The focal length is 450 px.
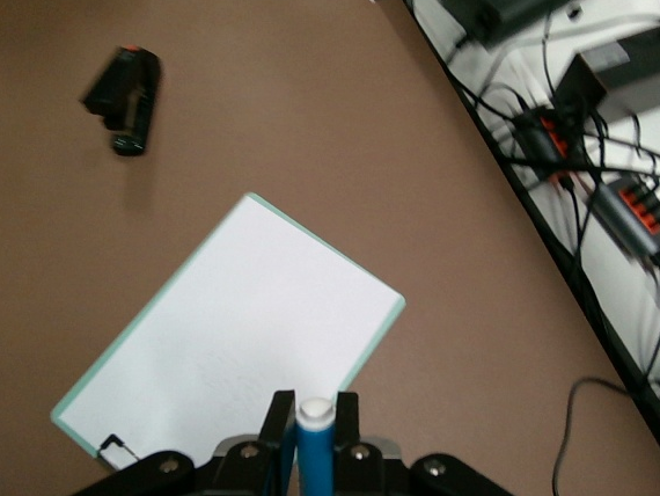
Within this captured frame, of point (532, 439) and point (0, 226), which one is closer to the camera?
point (532, 439)

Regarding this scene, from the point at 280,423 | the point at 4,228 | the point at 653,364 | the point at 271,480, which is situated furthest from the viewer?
the point at 4,228

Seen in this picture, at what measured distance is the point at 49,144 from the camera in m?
0.561

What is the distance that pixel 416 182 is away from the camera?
0.538 metres

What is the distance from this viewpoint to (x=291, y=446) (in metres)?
0.147

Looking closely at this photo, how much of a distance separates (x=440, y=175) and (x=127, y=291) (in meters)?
0.381

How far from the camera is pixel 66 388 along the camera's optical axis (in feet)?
1.499

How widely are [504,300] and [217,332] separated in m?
0.312

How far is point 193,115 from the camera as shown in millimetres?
574

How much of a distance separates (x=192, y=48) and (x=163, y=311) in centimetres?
36.1

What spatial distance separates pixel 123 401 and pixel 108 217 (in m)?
0.209

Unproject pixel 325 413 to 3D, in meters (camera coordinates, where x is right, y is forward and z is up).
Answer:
(-0.001, 0.154, -0.057)

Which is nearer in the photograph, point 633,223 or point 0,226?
point 633,223

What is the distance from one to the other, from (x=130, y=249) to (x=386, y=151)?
1.051ft

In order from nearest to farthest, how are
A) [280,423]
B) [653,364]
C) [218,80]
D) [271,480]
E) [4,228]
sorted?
[271,480] → [280,423] → [653,364] → [4,228] → [218,80]

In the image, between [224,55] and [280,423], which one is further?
[224,55]

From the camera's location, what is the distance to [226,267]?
0.499m

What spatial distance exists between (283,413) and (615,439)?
44.1cm

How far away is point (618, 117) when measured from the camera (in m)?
0.547

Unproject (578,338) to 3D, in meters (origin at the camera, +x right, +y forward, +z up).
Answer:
(0.268, 0.468, -0.098)

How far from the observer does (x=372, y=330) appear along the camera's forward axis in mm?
472

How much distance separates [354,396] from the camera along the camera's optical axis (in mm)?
151

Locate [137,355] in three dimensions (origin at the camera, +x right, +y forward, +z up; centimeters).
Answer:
(-19.9, 46.6, -11.1)
